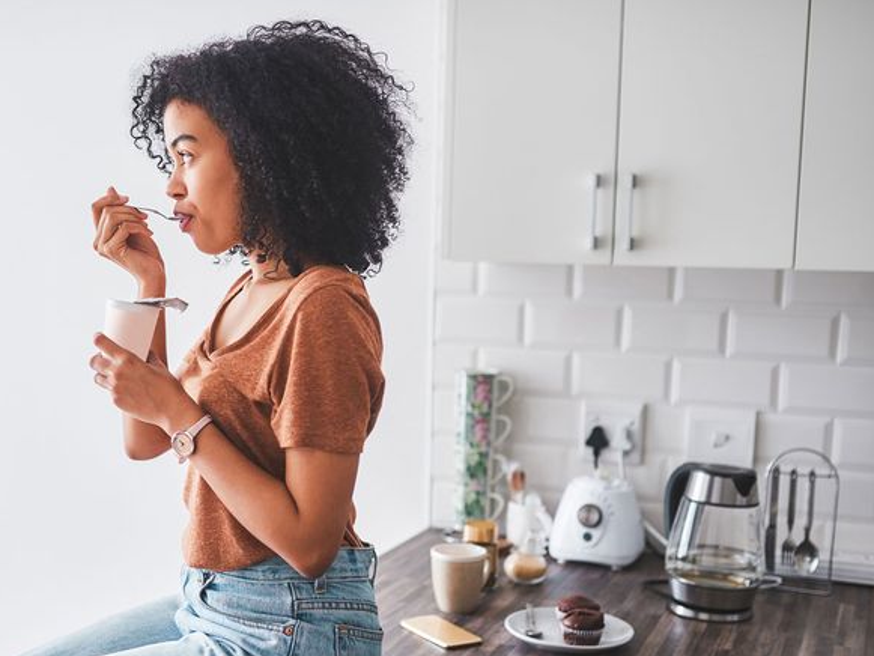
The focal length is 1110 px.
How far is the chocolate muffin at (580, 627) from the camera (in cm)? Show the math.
Edges: (560, 623), (606, 623)
Physical span across the view ≈ 7.4 cm
Span in the image = 606 − 560 = 46 px
Distance from the camera = focal length × physical span ÷ span in the image = 1110 × 7.4 ÷ 46 = 178.6 cm
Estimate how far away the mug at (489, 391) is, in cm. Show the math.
Edges: (457, 389), (514, 389)
Physical span across the view ≈ 12.1 cm
Span in the image = 514 − 457 = 57 px
Distance from the camera = focal length × physical span ÷ span in the image = 1110 × 12.1 ÷ 57 = 235.6 cm
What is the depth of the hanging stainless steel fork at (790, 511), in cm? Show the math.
Edges: (797, 470), (787, 564)
Physical span across the view ≈ 18.4 cm
Span in the image = √((797 − 787)² + (564 − 470)²) = 95 px
Distance from the camera = focal length × physical span ÷ span in the image = 1110 × 18.4 ÷ 95 = 215.0 cm
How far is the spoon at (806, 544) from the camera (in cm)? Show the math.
Edges: (809, 471), (809, 574)
Physical span across the view ≈ 19.9 cm
Span in the image = 574 − 471 = 103 px
Distance from the camera = focal length × physical span ÷ span in the image = 1110 × 19.9 ÷ 103 = 214.5 cm
